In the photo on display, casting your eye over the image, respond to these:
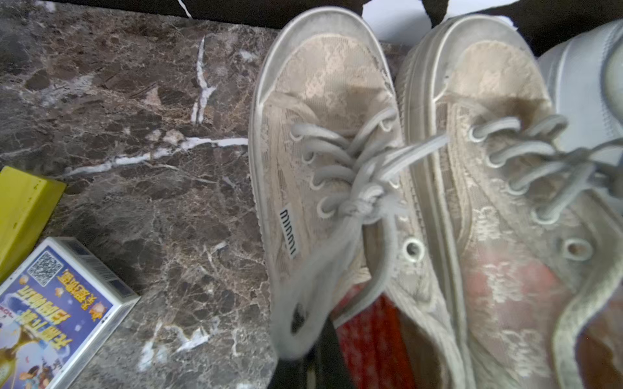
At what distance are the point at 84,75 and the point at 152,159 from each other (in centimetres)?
8.8

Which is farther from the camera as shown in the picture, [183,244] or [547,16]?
[547,16]

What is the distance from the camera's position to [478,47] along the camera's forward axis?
0.136 metres

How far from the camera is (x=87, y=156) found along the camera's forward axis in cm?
16.0

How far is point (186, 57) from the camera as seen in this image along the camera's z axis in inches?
7.08

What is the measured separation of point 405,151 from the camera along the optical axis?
87 millimetres

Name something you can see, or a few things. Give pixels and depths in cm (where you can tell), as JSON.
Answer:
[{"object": "yellow block", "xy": [23, 202]}, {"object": "card box", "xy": [54, 310], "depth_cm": 12.3}, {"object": "red insole", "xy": [367, 336]}]

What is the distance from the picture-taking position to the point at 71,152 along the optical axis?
0.524 ft

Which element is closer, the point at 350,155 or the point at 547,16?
the point at 350,155

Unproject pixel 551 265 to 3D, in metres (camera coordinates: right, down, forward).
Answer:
(0.100, 0.029, 0.089)

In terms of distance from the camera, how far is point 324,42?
0.131 metres

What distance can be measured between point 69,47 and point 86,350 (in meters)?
0.211

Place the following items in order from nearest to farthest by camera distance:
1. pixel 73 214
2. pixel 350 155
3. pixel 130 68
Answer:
pixel 350 155, pixel 73 214, pixel 130 68

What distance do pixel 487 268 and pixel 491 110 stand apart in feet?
0.278

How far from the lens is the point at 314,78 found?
0.426 ft

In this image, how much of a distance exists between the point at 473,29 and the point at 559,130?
0.078 metres

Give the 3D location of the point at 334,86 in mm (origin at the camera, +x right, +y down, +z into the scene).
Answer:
(17, -57, 130)

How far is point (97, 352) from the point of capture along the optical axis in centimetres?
13.7
